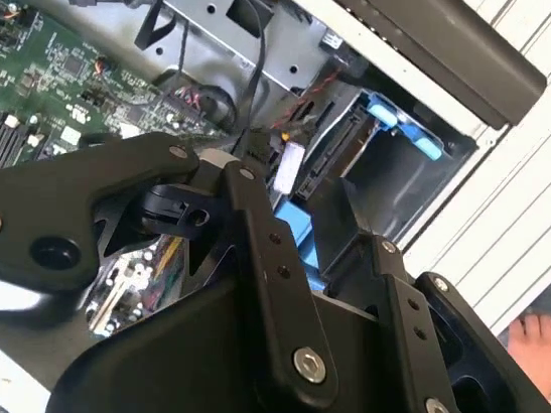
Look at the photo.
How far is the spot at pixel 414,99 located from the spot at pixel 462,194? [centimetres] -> 23.1 cm
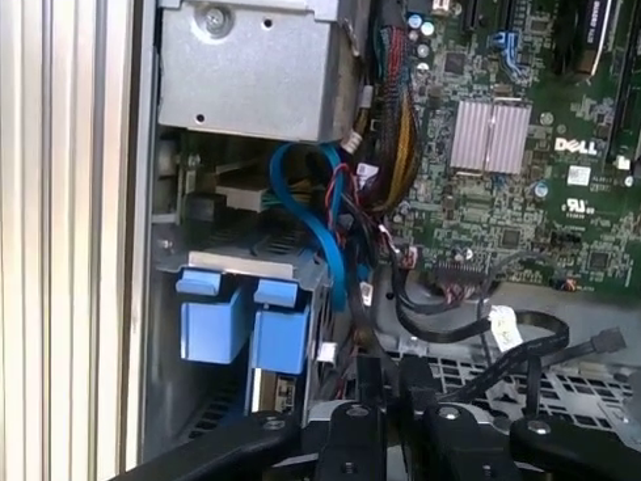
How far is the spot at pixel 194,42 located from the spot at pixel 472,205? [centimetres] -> 20.5 cm
